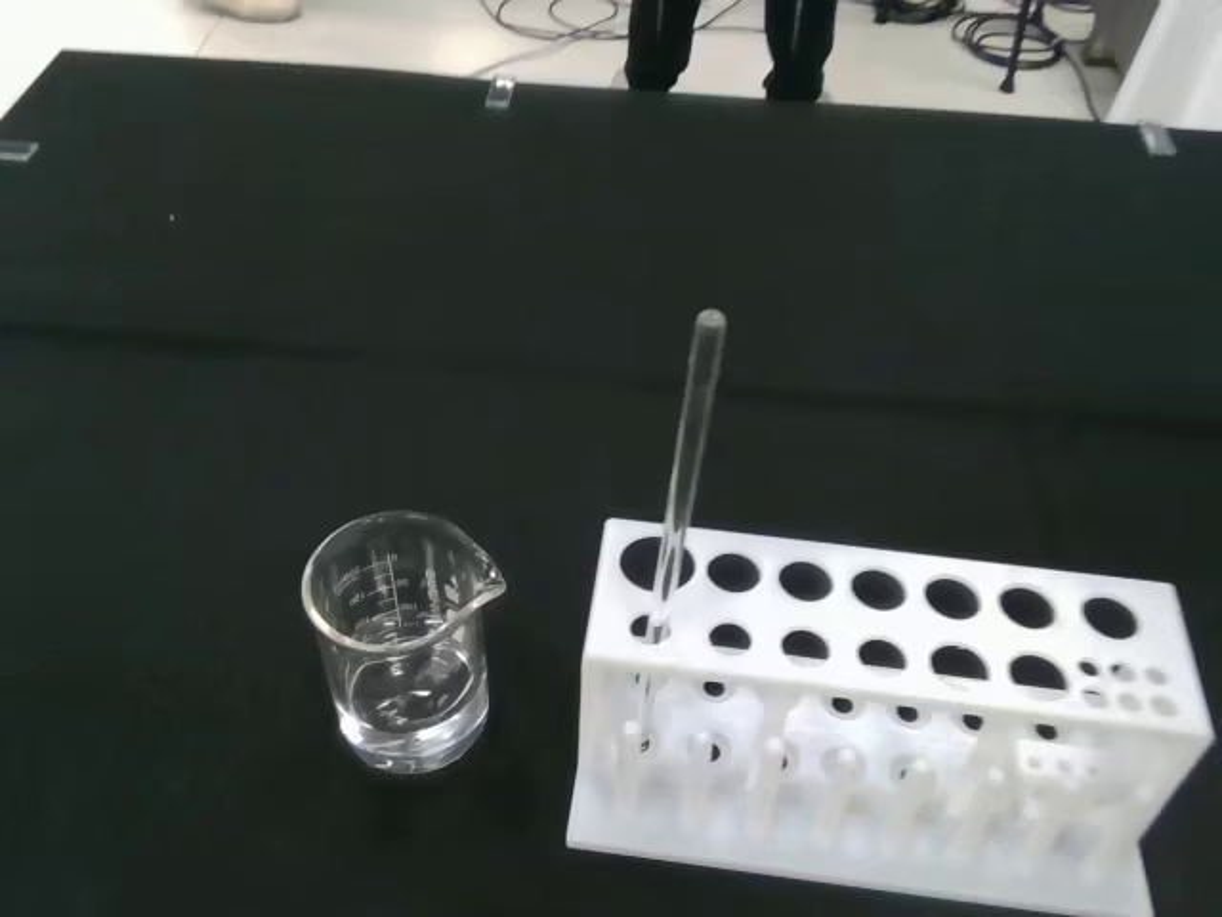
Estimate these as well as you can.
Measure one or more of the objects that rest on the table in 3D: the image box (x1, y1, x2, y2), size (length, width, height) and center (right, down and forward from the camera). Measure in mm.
1. clear glass beaker: [302, 512, 506, 774], [69, 67, 98], [-82, 79, 476] mm

